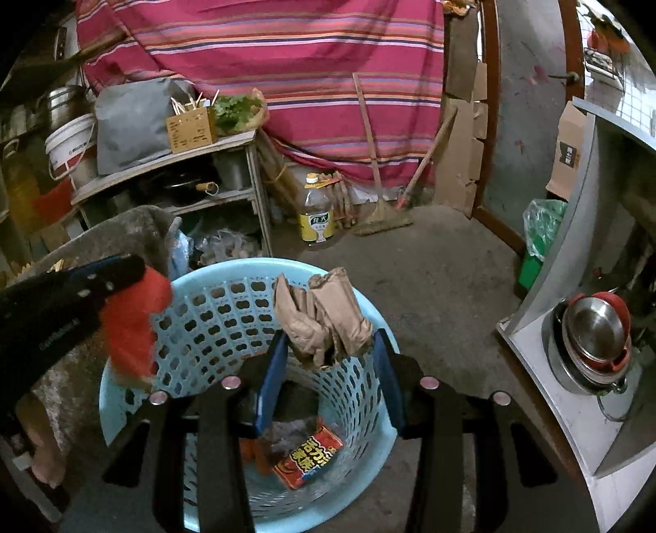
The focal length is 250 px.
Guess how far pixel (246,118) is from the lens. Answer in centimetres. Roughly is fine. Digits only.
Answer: 78
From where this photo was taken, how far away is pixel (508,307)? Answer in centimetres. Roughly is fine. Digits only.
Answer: 82
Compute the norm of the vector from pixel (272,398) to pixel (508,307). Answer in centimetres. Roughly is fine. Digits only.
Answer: 105
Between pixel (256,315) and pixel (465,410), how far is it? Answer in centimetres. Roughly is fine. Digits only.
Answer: 26
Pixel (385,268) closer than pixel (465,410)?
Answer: Nope.
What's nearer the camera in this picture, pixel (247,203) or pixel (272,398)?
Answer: pixel (272,398)
